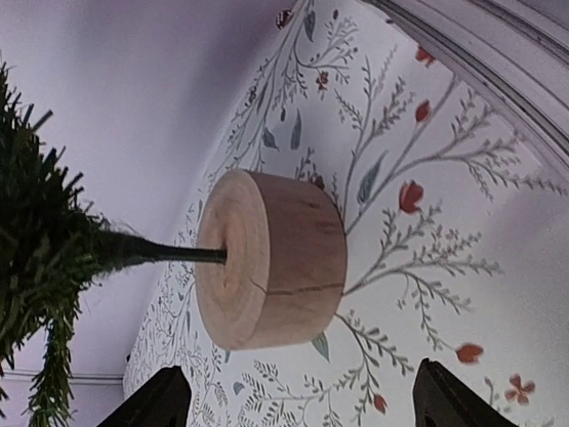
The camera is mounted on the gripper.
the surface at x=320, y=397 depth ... 187 mm.
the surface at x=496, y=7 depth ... 121 mm.
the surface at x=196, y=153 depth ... 415 mm.
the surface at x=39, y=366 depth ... 774 mm.
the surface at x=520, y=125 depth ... 112 mm.
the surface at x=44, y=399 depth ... 165 mm.
